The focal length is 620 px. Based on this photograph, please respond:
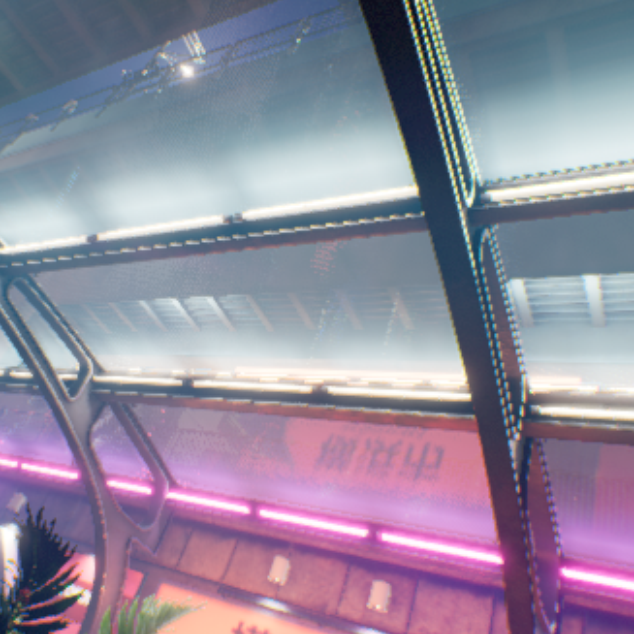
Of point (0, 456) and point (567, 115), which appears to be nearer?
point (567, 115)

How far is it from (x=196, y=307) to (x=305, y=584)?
14623 mm

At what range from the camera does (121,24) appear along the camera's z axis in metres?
15.5

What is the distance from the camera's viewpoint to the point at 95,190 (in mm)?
20169

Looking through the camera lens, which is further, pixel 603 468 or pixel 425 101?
pixel 603 468

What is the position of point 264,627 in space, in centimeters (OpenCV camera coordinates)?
(-99, 540, 1081)

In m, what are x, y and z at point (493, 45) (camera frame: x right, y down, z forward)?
(3.43, -5.53, 13.46)

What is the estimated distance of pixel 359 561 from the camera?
1131 cm

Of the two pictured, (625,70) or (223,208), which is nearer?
(625,70)

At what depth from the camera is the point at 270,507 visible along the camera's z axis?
11.5m

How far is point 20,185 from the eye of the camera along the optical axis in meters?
21.2

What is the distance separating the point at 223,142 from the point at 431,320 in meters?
8.71

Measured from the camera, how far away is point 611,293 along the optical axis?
59.3 feet

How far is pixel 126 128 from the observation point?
18553mm

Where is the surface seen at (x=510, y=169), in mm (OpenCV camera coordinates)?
(4412, -3506, 15778)

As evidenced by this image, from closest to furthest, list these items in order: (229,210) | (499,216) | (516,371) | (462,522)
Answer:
(499,216) → (516,371) → (462,522) → (229,210)

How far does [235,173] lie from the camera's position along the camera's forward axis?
18.2m

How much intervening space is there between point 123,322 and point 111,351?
142 centimetres

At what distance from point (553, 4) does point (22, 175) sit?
57.3 ft

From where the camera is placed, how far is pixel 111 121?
19.5 meters

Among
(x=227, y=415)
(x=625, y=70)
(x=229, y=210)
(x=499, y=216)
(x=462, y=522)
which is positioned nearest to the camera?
(x=499, y=216)

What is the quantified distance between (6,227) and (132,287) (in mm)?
7190

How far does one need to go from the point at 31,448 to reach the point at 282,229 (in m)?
13.4
